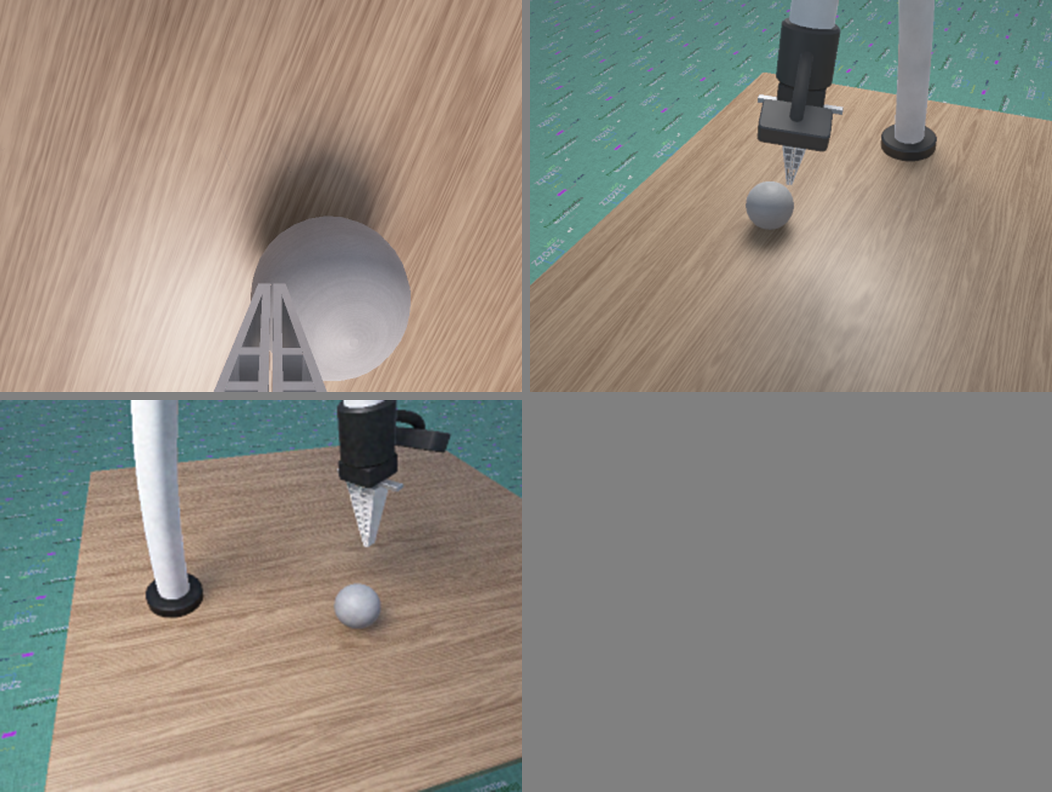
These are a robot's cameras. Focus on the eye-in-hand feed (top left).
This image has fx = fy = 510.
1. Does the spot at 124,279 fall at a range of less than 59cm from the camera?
Yes.
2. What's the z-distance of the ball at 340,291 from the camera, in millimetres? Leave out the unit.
186
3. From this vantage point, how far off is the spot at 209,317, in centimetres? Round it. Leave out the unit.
25
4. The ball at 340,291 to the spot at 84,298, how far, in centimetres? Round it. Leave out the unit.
12
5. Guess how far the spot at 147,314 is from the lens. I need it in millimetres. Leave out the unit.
247
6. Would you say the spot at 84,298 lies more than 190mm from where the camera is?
Yes.
